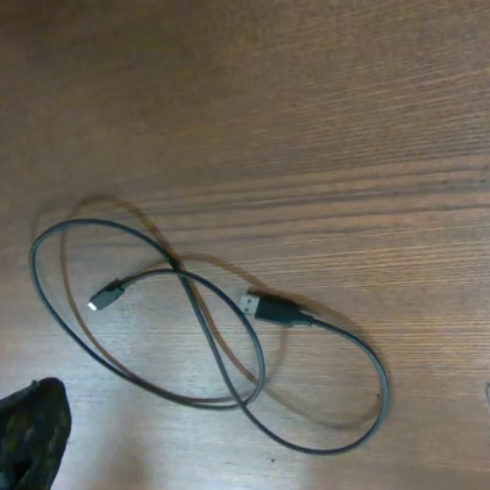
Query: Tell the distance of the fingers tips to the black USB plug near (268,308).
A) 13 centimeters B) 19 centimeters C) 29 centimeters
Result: B)
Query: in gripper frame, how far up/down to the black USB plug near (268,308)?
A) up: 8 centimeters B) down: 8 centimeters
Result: B)
